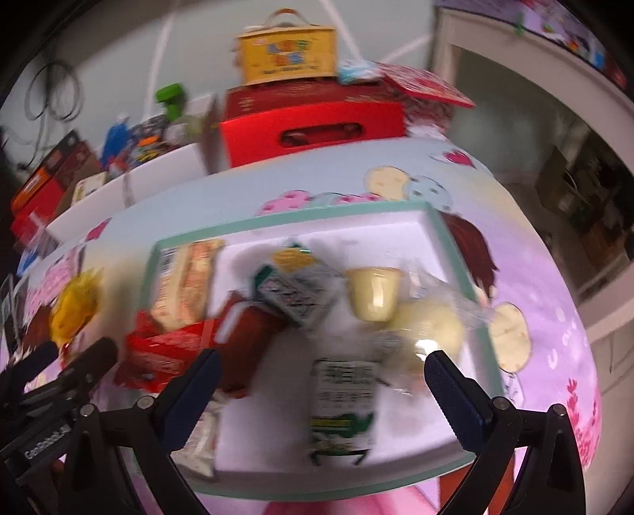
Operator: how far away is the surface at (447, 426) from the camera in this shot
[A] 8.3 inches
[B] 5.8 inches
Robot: B
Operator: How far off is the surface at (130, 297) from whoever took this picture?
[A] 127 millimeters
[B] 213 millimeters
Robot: B
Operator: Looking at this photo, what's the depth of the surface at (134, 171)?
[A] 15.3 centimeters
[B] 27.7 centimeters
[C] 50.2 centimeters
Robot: B
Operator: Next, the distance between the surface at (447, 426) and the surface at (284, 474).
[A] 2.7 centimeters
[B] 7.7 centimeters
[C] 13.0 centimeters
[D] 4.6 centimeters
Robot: C
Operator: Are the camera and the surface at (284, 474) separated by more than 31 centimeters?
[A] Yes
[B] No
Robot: B
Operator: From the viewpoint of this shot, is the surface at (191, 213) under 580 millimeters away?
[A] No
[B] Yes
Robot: B
